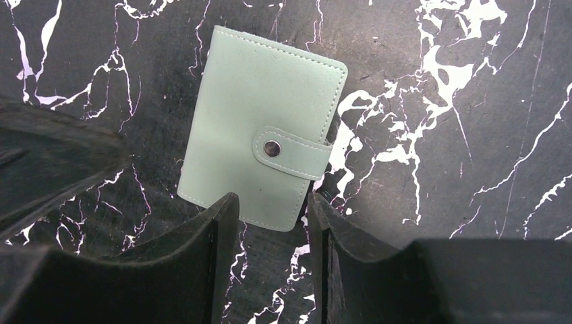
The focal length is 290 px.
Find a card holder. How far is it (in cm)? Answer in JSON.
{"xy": [259, 150], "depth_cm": 16.3}
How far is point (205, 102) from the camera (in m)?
0.162
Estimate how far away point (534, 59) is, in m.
0.151
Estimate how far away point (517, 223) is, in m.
0.175
